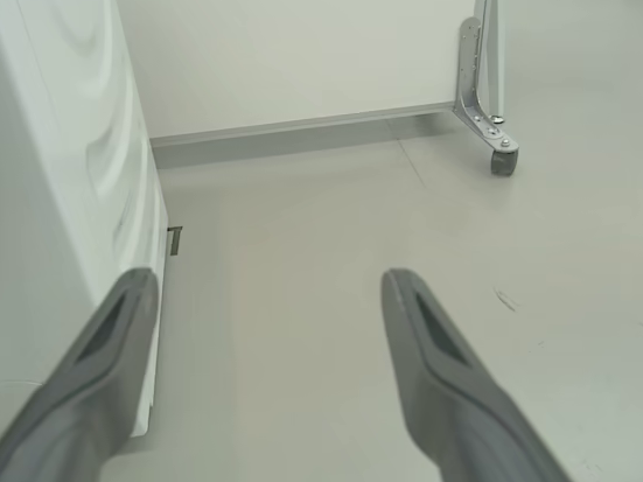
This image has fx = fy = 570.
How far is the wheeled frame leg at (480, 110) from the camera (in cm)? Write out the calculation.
Actual size ≈ 25.7 cm
Endpoints: (459, 42), (501, 176)
Apparent size = sqrt((501 - 459)^2 + (176 - 42)^2) = 140 px
Distance = focal length * actual size / apparent size = 570 * 25.7 / 140 = 104.6 cm
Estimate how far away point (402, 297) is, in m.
0.106
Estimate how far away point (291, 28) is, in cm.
97.0
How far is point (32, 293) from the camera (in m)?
0.466
